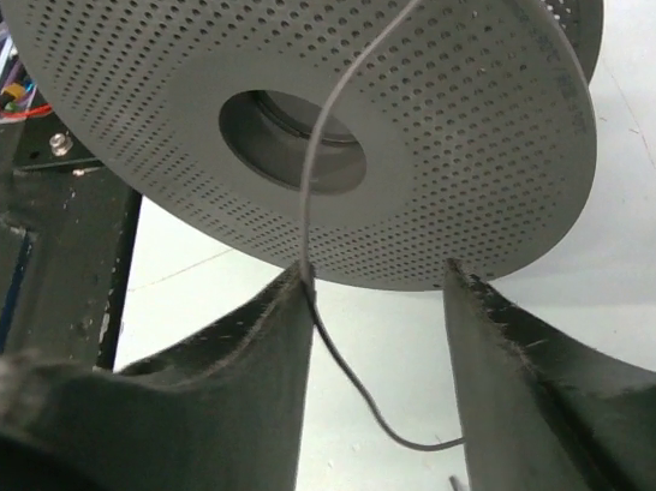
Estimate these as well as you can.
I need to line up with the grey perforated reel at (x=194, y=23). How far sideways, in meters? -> 0.052m left
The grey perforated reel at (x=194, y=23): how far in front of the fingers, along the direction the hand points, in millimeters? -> 52mm
